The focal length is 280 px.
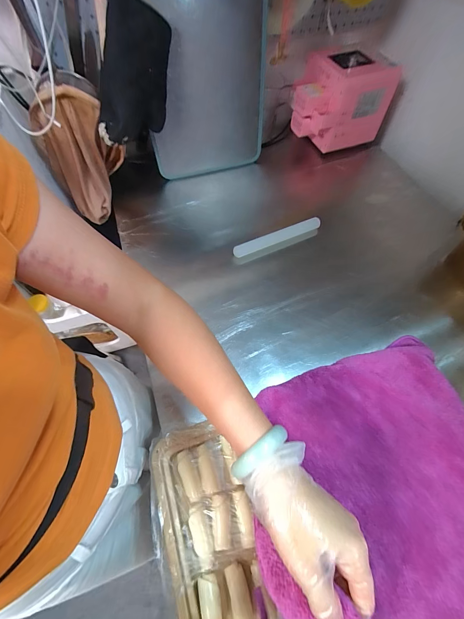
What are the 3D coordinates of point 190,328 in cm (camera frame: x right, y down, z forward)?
(-4.2, 1.9, 28.3)

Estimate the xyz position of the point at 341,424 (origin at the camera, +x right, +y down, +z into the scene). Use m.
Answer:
(0.172, 0.181, 0.434)

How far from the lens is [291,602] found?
0.747 feet

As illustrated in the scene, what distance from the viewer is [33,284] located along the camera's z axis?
0.230 m

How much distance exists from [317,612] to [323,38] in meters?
1.113

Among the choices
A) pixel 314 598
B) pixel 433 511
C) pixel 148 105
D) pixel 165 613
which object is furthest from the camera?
pixel 165 613

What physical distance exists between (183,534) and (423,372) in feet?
1.477

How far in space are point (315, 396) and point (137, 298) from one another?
0.330 metres

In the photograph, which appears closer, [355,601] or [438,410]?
[355,601]

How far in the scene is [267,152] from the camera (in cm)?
82.9

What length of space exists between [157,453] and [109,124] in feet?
2.032

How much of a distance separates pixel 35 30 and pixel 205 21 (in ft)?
1.059

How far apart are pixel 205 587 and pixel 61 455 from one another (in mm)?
268

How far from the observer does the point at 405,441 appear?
42.0 cm

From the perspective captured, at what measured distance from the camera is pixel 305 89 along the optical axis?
0.708m

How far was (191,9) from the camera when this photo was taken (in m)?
0.553

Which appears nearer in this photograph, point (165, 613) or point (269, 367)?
point (269, 367)

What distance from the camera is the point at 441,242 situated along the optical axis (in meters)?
0.664

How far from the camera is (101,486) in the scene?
32.0cm

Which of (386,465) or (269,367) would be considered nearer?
(386,465)

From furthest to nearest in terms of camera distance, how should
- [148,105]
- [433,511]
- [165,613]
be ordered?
1. [165,613]
2. [148,105]
3. [433,511]

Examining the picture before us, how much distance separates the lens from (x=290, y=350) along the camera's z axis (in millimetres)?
531

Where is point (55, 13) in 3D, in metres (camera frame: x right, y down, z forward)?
(-0.370, -0.622, 0.581)
